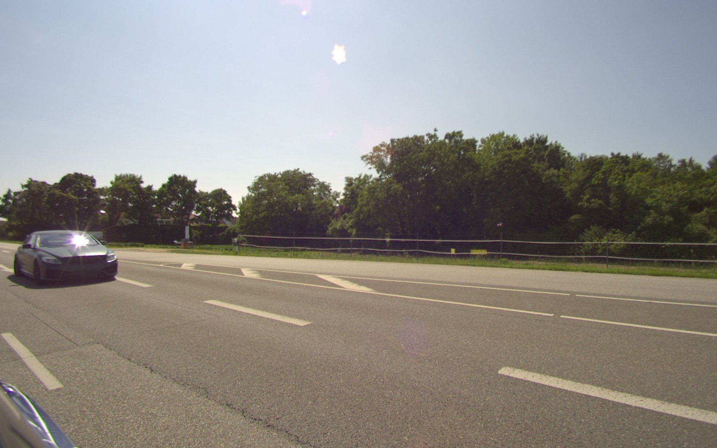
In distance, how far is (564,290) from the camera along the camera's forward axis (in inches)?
337

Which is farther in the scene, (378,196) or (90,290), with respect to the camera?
(378,196)

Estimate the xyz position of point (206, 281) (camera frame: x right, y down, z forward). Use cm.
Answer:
(-426, 157, 1090)

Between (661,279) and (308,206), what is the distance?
195 feet

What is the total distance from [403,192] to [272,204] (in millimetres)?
29376

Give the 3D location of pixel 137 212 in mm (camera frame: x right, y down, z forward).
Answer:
(-43399, -2200, 75592)

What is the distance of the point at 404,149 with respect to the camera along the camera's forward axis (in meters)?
47.0

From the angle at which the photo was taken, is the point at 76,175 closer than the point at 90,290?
No

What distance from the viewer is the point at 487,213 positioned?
43.9 meters

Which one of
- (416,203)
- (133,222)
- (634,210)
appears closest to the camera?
(634,210)

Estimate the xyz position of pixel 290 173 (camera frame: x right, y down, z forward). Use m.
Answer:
(-13.42, -9.52, 76.39)

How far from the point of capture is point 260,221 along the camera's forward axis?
68767 millimetres

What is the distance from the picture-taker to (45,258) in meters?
11.1

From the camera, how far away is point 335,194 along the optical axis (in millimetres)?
78106

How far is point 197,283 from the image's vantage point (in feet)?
34.0

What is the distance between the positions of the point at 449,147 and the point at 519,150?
823cm

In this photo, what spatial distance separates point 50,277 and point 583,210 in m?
45.0

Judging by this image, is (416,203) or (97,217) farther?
(97,217)

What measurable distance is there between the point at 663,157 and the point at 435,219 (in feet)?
82.2

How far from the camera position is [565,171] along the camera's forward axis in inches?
1902

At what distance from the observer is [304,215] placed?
68762mm

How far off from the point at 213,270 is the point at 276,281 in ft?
13.2

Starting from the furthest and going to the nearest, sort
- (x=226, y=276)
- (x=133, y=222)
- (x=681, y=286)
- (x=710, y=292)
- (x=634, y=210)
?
(x=133, y=222), (x=634, y=210), (x=226, y=276), (x=681, y=286), (x=710, y=292)
